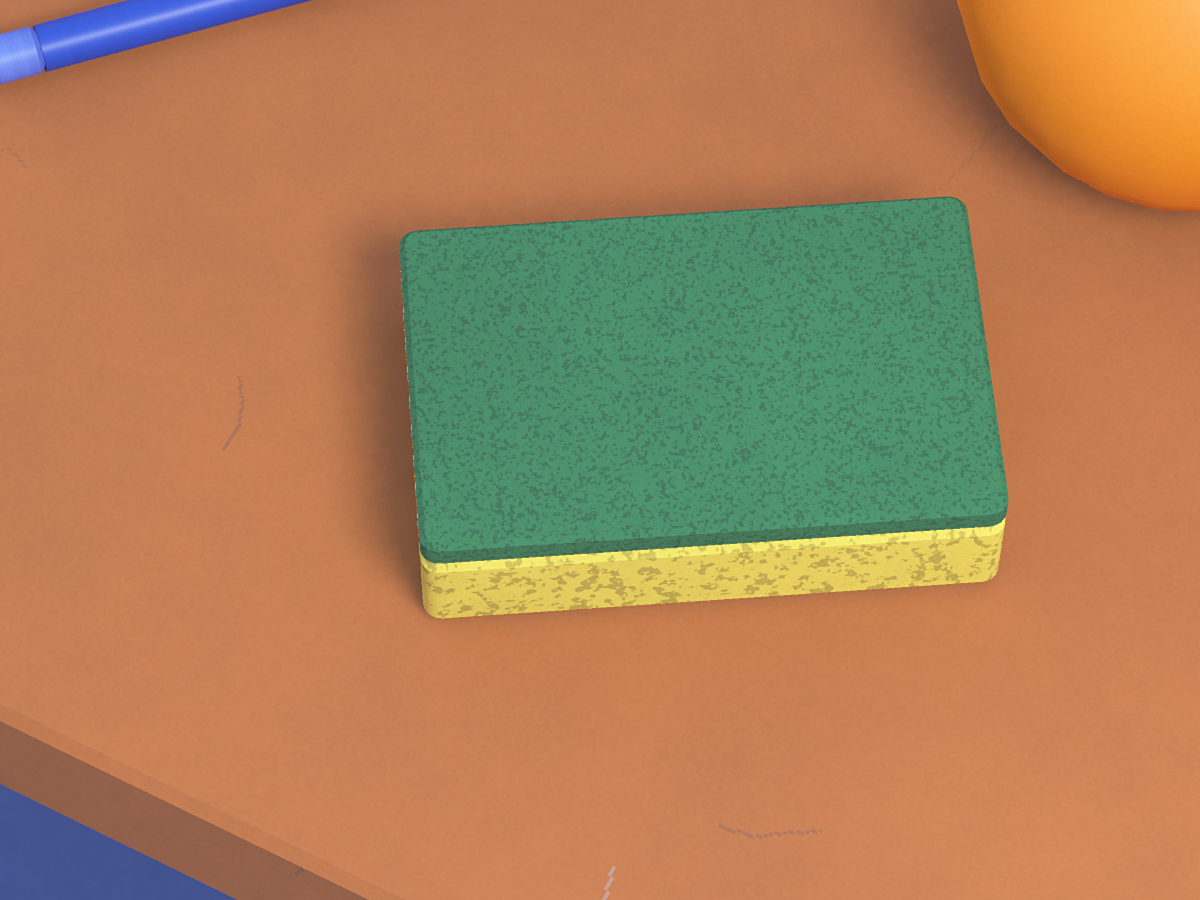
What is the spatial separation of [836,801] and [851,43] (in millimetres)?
153

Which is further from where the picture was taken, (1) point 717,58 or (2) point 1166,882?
(1) point 717,58

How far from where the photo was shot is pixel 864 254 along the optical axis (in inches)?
31.21

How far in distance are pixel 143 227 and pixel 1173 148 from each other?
0.182 metres

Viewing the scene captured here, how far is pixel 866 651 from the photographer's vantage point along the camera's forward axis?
783mm

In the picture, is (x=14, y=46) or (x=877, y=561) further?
(x=14, y=46)

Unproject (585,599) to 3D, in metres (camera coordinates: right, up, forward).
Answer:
(-0.002, -0.025, 0.782)

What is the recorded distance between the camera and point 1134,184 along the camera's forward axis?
79.6 centimetres

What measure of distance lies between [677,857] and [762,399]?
78mm

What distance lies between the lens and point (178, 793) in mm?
769

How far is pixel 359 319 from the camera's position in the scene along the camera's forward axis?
0.816 metres

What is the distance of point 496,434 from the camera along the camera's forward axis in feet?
2.540

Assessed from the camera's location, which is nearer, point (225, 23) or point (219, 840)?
point (219, 840)

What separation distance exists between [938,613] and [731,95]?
4.39 inches

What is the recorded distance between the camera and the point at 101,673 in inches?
30.71

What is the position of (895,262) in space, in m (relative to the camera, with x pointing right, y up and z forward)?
(0.050, 0.032, 0.792)

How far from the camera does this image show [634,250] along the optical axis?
2.602ft

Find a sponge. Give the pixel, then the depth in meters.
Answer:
[700, 407], 0.777 meters
